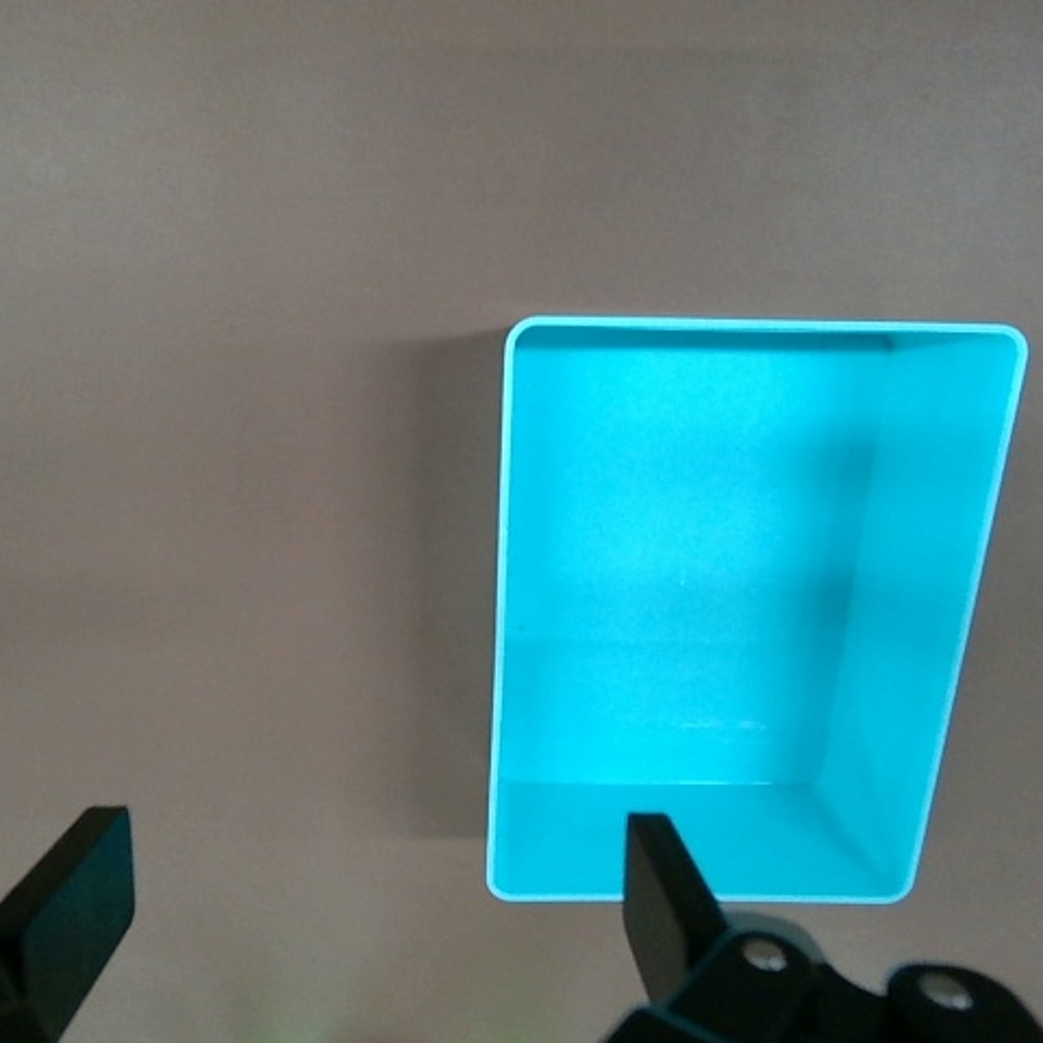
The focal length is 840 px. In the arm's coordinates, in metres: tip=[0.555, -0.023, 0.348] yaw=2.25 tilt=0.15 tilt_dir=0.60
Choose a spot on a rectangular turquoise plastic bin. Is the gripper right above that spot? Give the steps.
Rectangular turquoise plastic bin: pixel (748, 505)
Going straight down, the gripper lands at: (424, 470)
Gap right in the picture ≈ 0.194 m
Gap up in the picture ≈ -0.021 m
Picture right, in the arm's axes = (cos(yaw), sin(yaw)) = (cos(2.25), sin(2.25)) = (-0.628, 0.778)
Picture up, in the arm's axes = (-sin(yaw), cos(yaw)) = (-0.778, -0.628)
Move = gap right · picture right + gap up · picture up = 0.194 · (-0.628, 0.778) + (-0.021) · (-0.778, -0.628) = (-0.105, 0.164) m
Target = tip + move = (0.555, -0.023) + (-0.105, 0.164) = (0.450, 0.141) m
Distance to move = √((-0.105)² + 0.164²) = 0.195 m
Lined up (within 0.02 m)? 0.195 ≥ 0.02, so no
